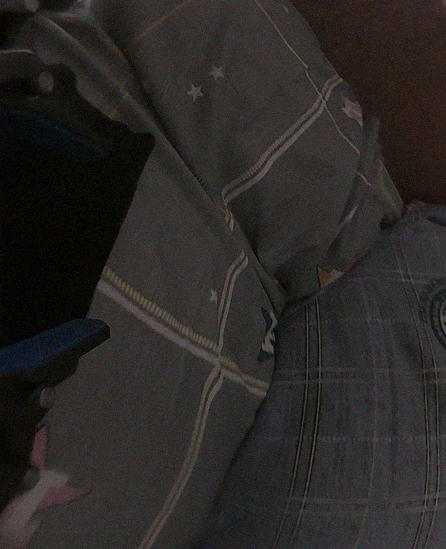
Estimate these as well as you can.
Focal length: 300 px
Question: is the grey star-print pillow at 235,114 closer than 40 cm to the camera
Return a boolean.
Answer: true

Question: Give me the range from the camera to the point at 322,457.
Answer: 26.5 cm

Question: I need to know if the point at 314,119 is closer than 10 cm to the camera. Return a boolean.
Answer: false

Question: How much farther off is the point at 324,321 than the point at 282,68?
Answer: 9.5 cm

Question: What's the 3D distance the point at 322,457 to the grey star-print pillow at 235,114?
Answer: 37.5 cm

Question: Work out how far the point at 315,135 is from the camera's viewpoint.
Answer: 33.8 cm

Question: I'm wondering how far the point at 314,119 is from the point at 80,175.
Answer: 30.7 cm

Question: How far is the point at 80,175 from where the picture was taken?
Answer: 14.6 cm

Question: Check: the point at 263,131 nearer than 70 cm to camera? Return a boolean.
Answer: true

